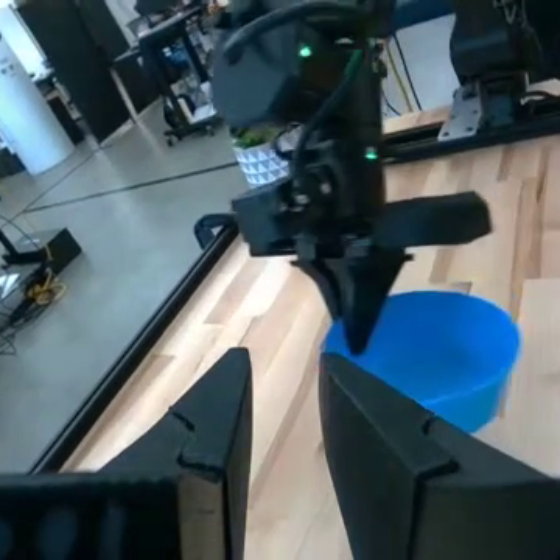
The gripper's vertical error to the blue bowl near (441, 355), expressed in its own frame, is 0.111 metres down.
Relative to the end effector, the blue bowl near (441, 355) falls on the right.
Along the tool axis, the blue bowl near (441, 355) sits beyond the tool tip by 0.218 metres.
